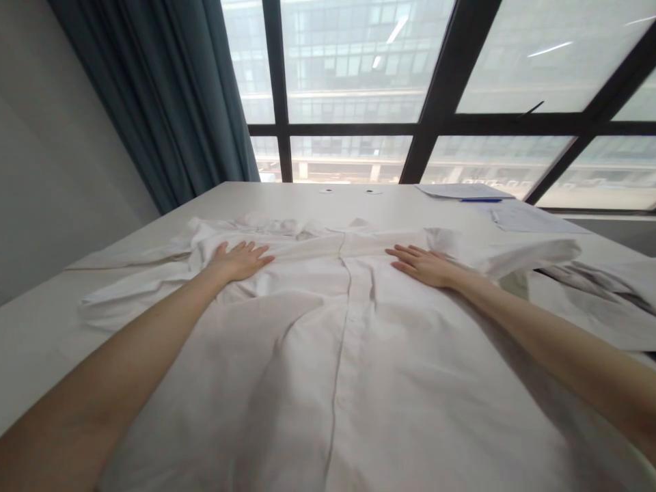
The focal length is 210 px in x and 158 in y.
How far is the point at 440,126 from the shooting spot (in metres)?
1.186

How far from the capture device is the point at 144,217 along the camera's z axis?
4.146 ft

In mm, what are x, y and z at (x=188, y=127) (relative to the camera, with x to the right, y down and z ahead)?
(-709, -794, 1015)

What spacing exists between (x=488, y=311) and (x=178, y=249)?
0.572 m

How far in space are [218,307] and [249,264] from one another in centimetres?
11.3

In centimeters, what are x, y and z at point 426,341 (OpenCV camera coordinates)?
(12.4, 16.3, 28.6)

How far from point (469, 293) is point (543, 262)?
156mm

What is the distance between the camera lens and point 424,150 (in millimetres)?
1248

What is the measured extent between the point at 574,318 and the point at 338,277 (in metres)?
0.340

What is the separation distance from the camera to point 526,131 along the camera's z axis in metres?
1.299

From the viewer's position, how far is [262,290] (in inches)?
12.80

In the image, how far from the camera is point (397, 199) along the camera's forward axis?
80.7 cm

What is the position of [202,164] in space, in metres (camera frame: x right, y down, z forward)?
(-0.726, -0.623, 1.166)

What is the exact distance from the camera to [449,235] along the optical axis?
499mm

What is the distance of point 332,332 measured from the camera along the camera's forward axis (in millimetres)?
283

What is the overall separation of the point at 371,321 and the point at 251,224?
0.444 meters

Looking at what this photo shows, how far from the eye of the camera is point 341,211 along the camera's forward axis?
0.667 m
